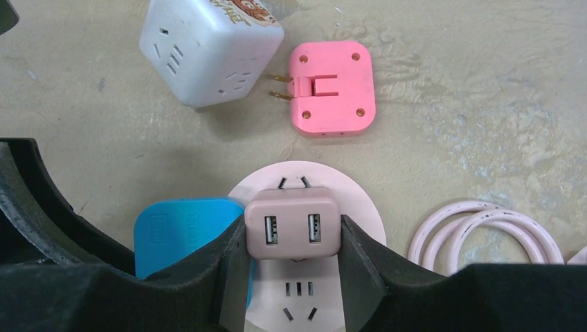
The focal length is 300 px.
How far is the socket at pixel 349,200 away from the white cube adapter at pixel 208,48?
1. 30 centimeters 2. 11 centimeters 3. 19 centimeters
Answer: 2
Tell me if the socket at pixel 349,200 is farther away than the dusty-pink USB plug at pixel 292,223.
1. Yes 2. No
Answer: 1
Need to know if the white cube adapter at pixel 208,48 is further from the camera than the table at pixel 450,104.
1. Yes 2. No
Answer: 2
How far off is point 399,108 from whoever took this picture?
1. 14 centimeters 2. 22 centimeters 3. 33 centimeters
Answer: 2
From where this photo was taken, how far away is point 330,225?
1. 26 centimeters 2. 3 centimeters 3. 6 centimeters 4. 12 centimeters
Answer: 4
how far is it the dusty-pink USB plug at pixel 292,223 to the table at pixel 450,104
1. 6 centimeters 2. 10 centimeters 3. 16 centimeters
Answer: 3
How far apart, point to point, are point 327,254 and point 557,243?
1. 9 centimeters 2. 83 centimeters 3. 18 centimeters 4. 39 centimeters
Answer: 3
how far away is point 385,266 from the camera in this shot
1. 8 centimeters 2. 16 centimeters
Answer: 1
